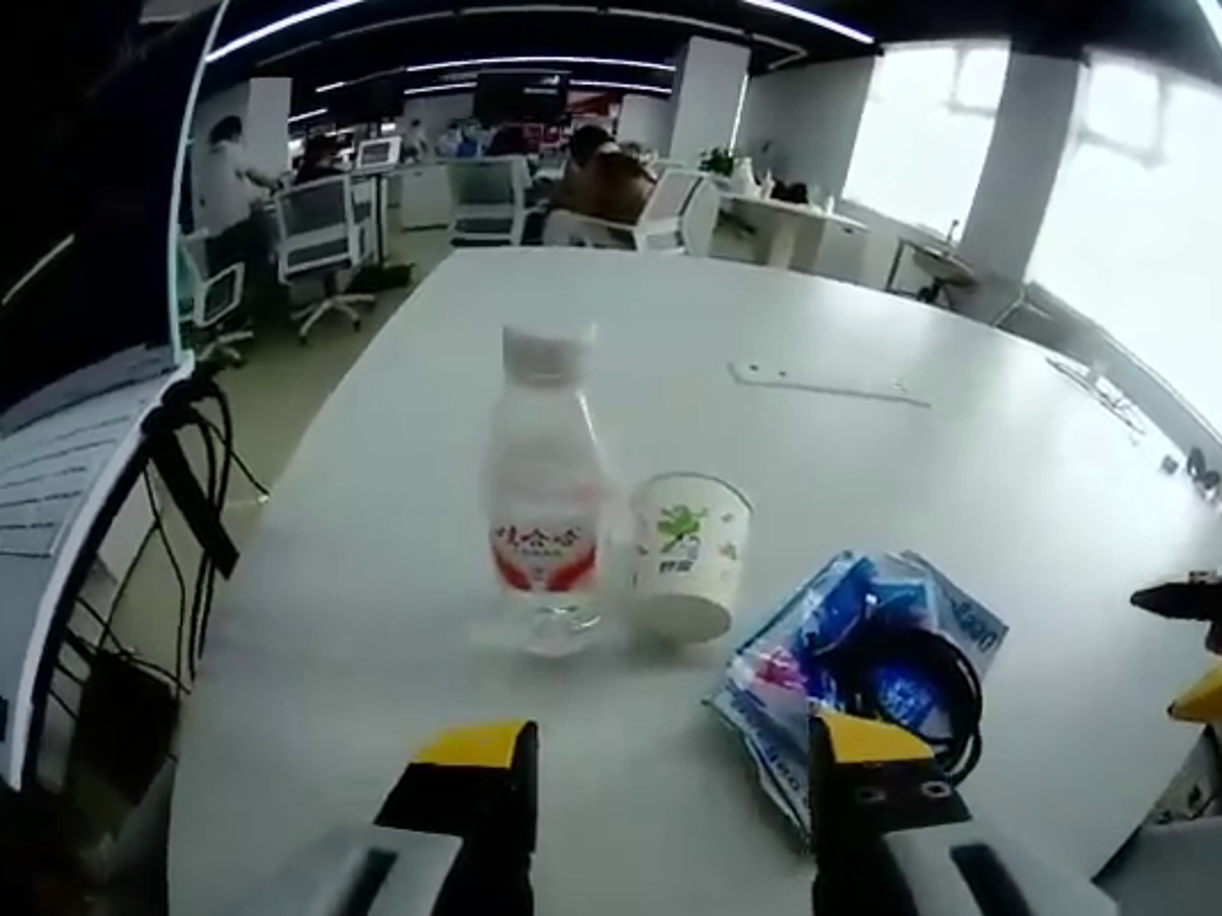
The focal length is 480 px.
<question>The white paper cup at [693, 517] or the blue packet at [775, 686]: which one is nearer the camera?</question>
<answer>blue packet</answer>
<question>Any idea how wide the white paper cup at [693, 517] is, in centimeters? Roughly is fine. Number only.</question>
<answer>6</answer>
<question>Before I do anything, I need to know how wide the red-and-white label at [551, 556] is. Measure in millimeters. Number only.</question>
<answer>42</answer>
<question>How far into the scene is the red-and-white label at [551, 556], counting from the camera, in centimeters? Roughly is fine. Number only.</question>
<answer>19</answer>
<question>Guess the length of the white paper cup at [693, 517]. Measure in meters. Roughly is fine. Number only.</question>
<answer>0.09</answer>
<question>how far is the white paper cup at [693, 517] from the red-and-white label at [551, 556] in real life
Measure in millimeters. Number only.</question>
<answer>94</answer>
